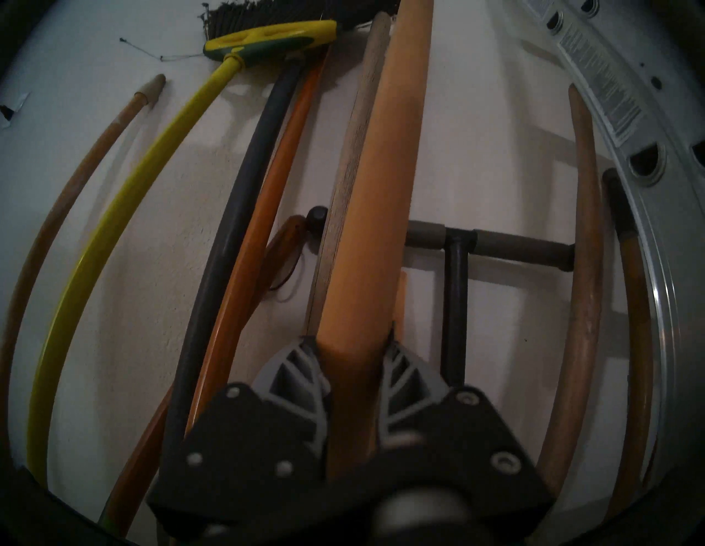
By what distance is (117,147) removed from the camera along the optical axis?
1.209 feet

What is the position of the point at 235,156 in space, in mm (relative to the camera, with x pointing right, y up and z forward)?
(-168, 166, 384)

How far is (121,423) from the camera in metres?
0.281

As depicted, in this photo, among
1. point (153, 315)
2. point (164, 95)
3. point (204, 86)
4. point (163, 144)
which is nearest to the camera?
point (163, 144)

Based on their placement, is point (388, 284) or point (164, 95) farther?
point (164, 95)

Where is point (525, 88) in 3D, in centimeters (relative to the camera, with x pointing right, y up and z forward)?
(37.4, 37.8, 48.8)

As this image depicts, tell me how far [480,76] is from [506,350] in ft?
1.694

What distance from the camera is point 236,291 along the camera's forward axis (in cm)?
22.2

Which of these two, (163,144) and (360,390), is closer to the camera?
(360,390)

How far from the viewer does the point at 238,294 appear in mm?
222

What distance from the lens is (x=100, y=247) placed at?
20.5cm

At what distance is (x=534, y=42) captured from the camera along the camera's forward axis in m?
0.549

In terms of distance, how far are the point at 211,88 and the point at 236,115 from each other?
10.8cm

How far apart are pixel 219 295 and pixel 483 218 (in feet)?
1.236

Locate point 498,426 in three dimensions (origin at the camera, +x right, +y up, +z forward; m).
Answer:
(0.039, -0.041, 0.063)

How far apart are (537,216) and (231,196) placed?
458 mm

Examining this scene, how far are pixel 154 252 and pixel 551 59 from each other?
95.9 cm

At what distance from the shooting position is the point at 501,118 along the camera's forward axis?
17.91 inches

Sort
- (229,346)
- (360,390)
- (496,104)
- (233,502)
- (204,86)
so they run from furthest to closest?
(496,104), (204,86), (229,346), (360,390), (233,502)

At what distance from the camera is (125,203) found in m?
0.223

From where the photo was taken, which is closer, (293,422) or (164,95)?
(293,422)

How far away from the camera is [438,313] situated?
1.177ft

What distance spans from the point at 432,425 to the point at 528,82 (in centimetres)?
71.7
